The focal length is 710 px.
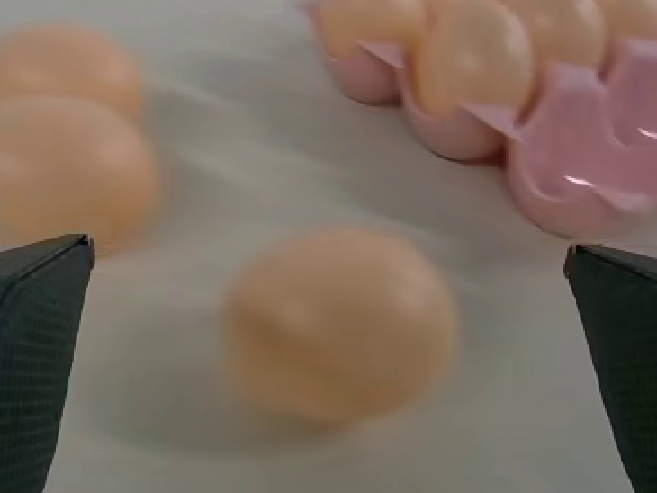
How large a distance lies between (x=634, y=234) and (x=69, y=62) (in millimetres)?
185

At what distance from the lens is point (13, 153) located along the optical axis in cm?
15.4

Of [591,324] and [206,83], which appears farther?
[206,83]

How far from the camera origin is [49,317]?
83 millimetres

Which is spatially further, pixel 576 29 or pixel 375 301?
pixel 576 29

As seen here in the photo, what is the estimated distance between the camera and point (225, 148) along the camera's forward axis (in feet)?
0.776

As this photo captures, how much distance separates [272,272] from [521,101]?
0.126 meters

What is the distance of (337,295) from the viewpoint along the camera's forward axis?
0.134m

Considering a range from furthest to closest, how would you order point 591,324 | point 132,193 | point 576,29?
point 576,29, point 132,193, point 591,324

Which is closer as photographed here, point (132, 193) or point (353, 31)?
point (132, 193)

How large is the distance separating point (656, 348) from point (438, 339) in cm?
5.7

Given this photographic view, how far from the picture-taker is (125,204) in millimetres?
166

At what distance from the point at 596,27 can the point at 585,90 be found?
0.110ft

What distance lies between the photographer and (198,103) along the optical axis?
25.2 centimetres

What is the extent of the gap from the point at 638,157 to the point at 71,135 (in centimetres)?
17.1

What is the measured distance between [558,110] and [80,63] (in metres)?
0.145

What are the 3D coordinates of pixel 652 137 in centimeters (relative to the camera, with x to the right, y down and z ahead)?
(10.5, -3.6, 23.5)

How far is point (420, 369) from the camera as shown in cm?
13.6

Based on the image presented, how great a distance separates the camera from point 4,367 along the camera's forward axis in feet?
0.226

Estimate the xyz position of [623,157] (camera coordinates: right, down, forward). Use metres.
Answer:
(0.092, -0.028, 0.227)

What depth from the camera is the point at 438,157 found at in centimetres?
25.9

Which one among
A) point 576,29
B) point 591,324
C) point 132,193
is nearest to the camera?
point 591,324

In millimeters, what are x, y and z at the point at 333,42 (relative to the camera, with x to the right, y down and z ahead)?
(2, -72, 248)
